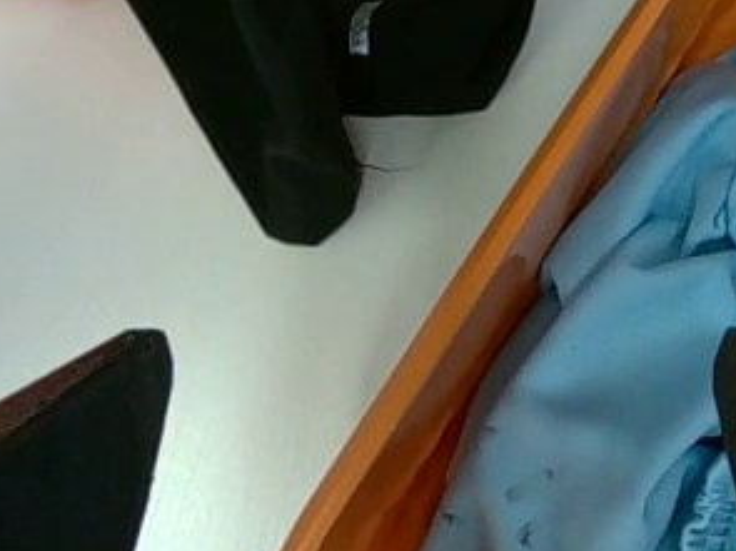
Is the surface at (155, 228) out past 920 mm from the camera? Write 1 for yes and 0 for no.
0
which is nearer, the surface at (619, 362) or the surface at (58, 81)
the surface at (619, 362)
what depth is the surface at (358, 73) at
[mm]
about 396 mm
